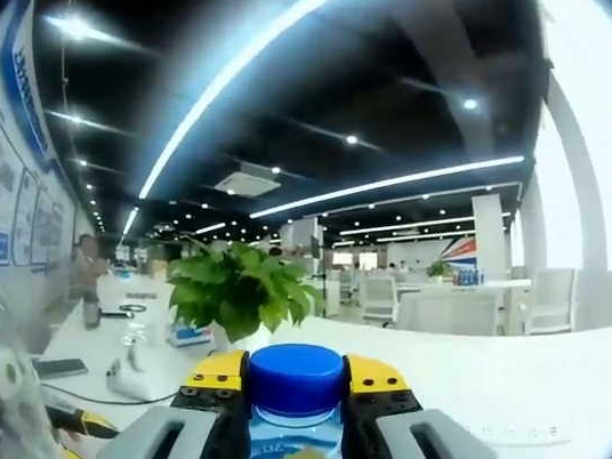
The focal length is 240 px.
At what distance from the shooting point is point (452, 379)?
39.6 cm

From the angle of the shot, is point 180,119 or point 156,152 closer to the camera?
point 180,119

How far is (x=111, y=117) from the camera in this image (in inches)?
85.22

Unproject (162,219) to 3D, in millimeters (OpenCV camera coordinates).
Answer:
(-3120, -235, 4607)

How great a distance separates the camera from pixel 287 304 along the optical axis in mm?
486

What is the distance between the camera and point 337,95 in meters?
2.422

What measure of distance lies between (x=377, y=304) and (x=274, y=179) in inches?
101.00

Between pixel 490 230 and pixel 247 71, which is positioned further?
pixel 490 230

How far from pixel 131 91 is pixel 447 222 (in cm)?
590.9

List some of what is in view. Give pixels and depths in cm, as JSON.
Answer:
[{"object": "blue cap", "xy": [295, 371], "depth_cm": 7.7}]

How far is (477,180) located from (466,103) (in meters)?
2.185

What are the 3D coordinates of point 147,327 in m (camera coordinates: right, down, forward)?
(-0.620, 0.381, 0.743)

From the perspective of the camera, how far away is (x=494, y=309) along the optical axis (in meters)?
0.687

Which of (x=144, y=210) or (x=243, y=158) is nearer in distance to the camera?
(x=243, y=158)

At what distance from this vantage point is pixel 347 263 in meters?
4.940

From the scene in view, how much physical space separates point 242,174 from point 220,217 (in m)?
1.580

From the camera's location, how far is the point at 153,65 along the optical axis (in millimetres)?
1675

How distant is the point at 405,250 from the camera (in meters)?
4.793
